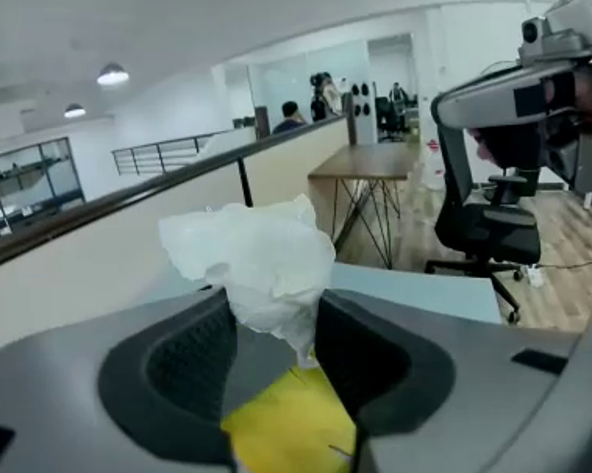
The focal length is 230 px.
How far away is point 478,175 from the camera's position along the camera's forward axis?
253.7cm

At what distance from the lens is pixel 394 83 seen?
491.6 centimetres

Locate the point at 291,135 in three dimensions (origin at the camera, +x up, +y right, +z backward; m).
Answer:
(0.576, -0.020, -1.258)

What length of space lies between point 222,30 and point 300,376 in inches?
162.53

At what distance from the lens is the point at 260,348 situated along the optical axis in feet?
1.361

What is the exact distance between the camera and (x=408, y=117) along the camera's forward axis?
5.429 m

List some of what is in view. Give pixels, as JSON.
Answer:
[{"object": "box", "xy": [292, 442]}]

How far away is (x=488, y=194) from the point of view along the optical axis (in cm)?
235.7

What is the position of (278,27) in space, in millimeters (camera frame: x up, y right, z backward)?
(2758, -175, -2335)

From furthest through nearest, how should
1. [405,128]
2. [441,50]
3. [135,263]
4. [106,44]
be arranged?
[405,128] → [106,44] → [441,50] → [135,263]

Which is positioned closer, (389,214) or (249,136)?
(389,214)

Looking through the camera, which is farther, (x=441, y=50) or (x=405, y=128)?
(x=405, y=128)

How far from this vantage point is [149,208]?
1.933 ft

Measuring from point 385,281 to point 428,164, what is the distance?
288.6cm

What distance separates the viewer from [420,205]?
100.46 inches

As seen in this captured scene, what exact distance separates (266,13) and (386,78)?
12.876 feet

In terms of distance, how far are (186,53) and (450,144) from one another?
169.83 inches

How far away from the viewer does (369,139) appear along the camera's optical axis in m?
4.541
